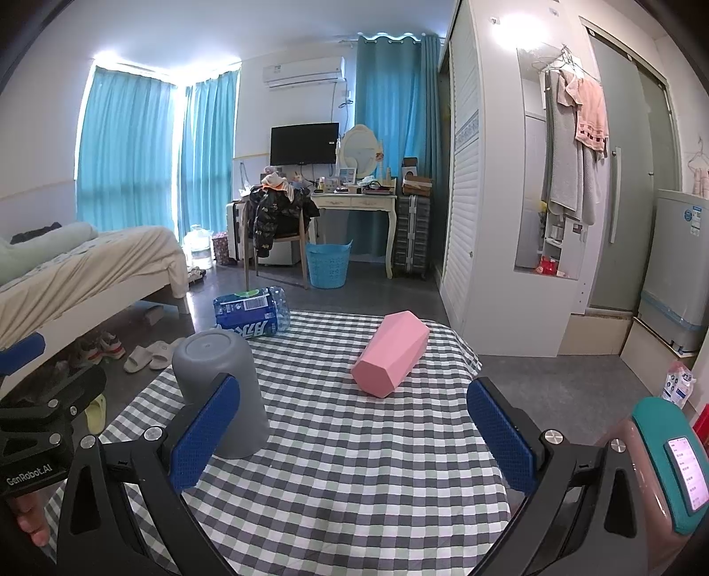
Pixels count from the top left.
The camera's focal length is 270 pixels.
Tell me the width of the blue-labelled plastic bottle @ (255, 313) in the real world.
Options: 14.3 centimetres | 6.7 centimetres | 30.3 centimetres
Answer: 6.7 centimetres
